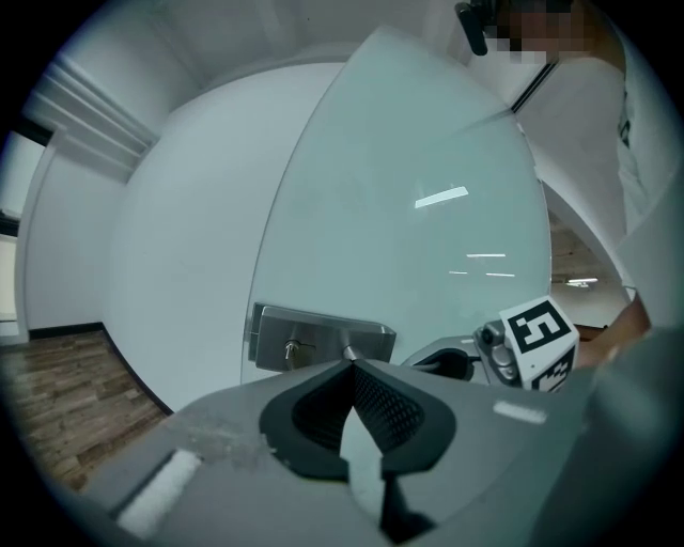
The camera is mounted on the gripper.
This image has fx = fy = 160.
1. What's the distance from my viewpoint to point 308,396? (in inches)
About 2.5in.
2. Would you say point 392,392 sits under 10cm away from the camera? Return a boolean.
True
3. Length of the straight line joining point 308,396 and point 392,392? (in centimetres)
Approximately 4.0cm.
